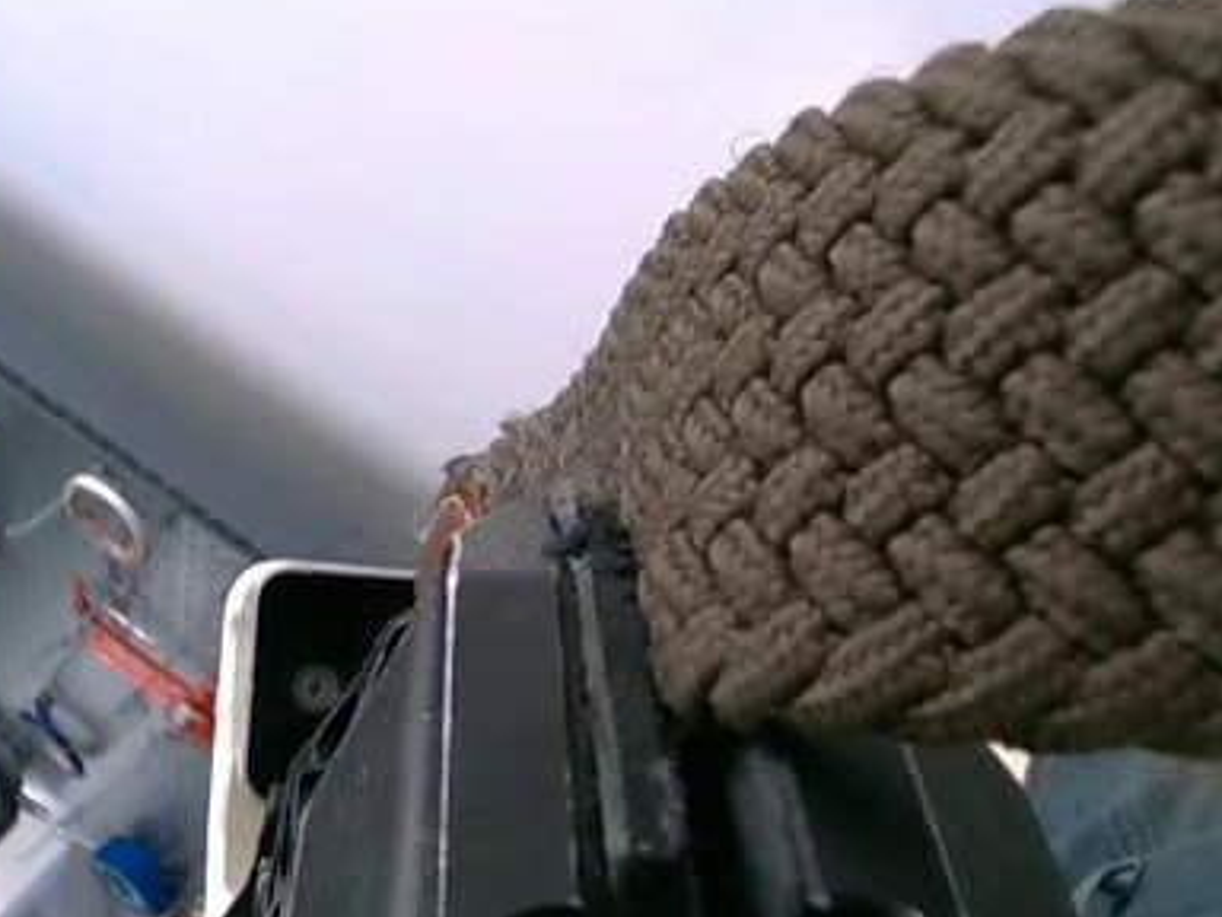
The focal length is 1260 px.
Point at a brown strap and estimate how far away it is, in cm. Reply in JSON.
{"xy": [1109, 390], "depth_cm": 6.0}
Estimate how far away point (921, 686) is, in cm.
6.2
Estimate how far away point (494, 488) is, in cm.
11.5
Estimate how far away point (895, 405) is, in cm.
6.2
